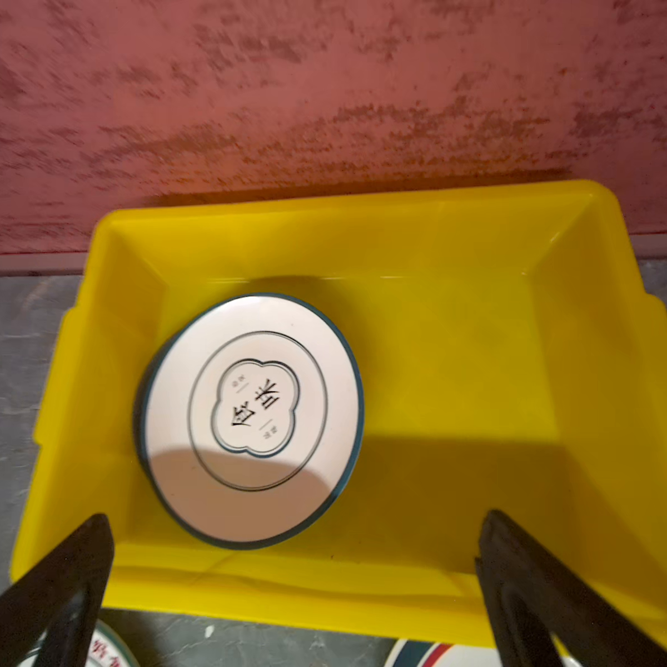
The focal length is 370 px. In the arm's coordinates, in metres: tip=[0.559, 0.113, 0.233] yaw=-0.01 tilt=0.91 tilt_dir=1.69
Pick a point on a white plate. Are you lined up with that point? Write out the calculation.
White plate: pixel (249, 436)
Where the gripper would land, going straight down: (334, 522)
Gap right in the picture ~ -0.062 m
Gap up in the picture ~ 0.055 m
Picture right, in the arm's axes = (cos(yaw), sin(yaw)) = (cos(-0.01), sin(-0.01)) = (1.000, -0.010)
Picture up, in the arm's axes = (-sin(yaw), cos(yaw)) = (0.010, 1.000)
Move = gap right * picture right + gap up * picture up = -0.062 * (1.000, -0.010) + 0.055 * (0.010, 1.000) = (-0.061, 0.056) m
Target = tip + move = (0.559, 0.113) + (-0.061, 0.056) = (0.498, 0.169) m
Distance to move = sqrt((-0.061)**2 + 0.056**2) = 0.083 m
Lined up (within 0.02 m)? 0.083 >= 0.02, so no
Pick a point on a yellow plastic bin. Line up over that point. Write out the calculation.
Yellow plastic bin: pixel (531, 406)
Where the gripper would land, going straight down: (334, 522)
Gap right in the picture ~ 0.155 m
Gap up in the picture ~ 0.077 m
Picture right, in the arm's axes = (cos(yaw), sin(yaw)) = (cos(-0.01), sin(-0.01)) = (1.000, -0.010)
Picture up, in the arm's axes = (-sin(yaw), cos(yaw)) = (0.010, 1.000)
Move = gap right * picture right + gap up * picture up = 0.155 * (1.000, -0.010) + 0.077 * (0.010, 1.000) = (0.156, 0.075) m
Target = tip + move = (0.559, 0.113) + (0.156, 0.075) = (0.715, 0.188) m
Distance to move = sqrt(0.156**2 + 0.075**2) = 0.173 m
Lined up before moving (within 0.02 m)? 0.173 >= 0.02, so no
